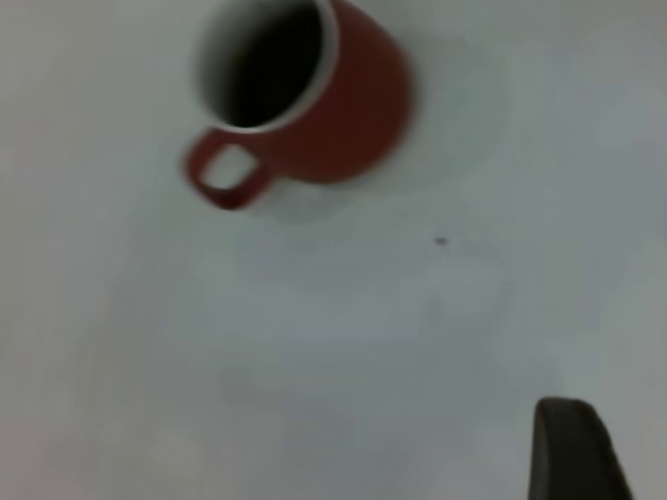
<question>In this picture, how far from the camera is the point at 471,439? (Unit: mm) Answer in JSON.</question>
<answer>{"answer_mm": 430}</answer>
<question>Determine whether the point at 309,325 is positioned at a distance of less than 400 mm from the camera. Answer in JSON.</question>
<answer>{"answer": false}</answer>
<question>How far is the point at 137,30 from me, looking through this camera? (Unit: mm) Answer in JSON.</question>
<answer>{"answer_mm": 584}</answer>
